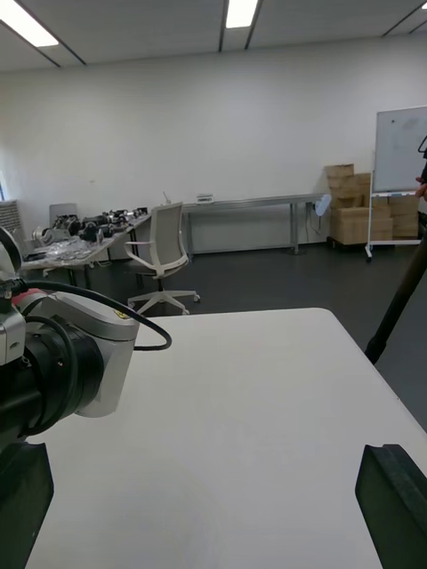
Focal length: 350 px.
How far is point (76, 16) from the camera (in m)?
3.67
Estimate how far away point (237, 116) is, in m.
4.84
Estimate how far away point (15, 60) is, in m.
4.51
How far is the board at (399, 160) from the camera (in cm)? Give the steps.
Real size ≈ 91.9 cm
Edge pixels: (398, 190), (402, 109)
Apparent size = √((402 − 398)² + (190 − 109)²) = 81 px
Depth = focal length × real size / apparent size = 350 × 91.9 / 81 = 397.1 cm
